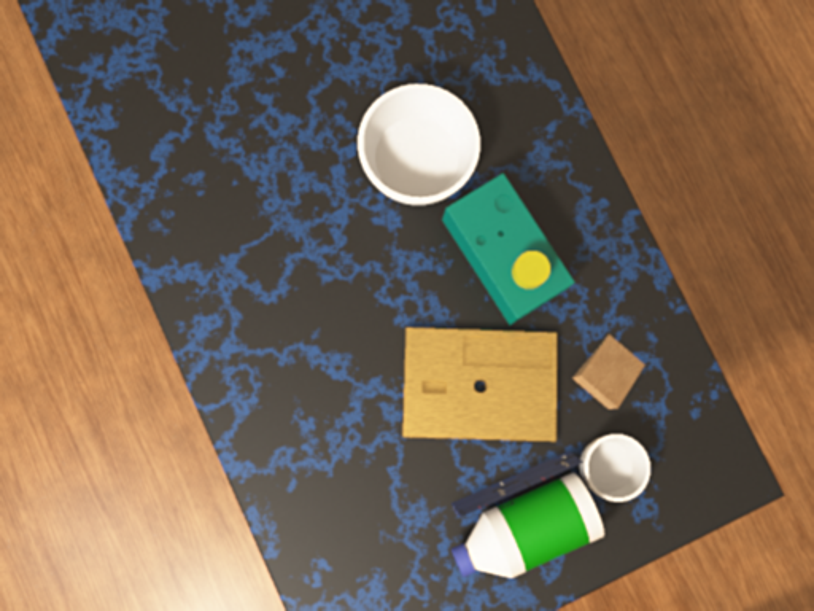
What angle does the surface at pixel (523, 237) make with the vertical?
Approx. 90°.

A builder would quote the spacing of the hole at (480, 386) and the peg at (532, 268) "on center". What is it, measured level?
Approx. 121 mm.

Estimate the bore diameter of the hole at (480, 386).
Approx. 14 mm.

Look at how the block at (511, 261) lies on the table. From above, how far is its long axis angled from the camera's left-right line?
Approx. 58°.

